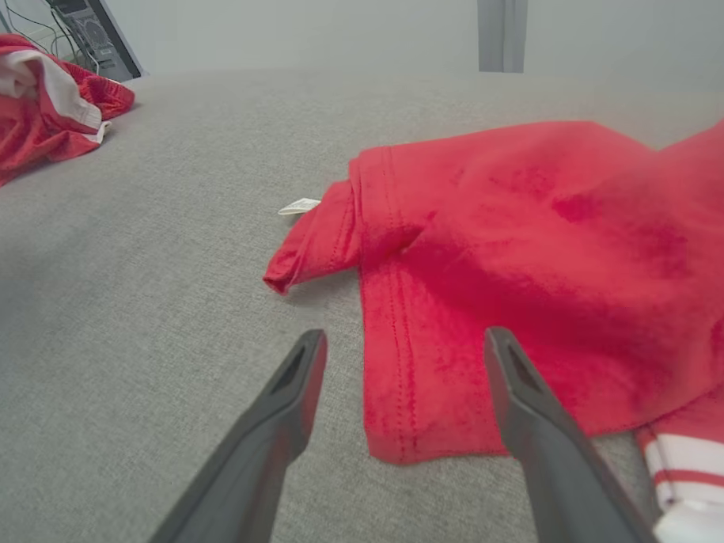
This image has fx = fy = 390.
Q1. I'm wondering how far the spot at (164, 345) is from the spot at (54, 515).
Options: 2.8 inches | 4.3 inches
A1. 2.8 inches

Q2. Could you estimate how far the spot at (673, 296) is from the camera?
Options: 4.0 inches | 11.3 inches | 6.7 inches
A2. 4.0 inches

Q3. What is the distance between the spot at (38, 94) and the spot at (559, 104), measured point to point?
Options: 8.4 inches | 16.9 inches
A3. 16.9 inches

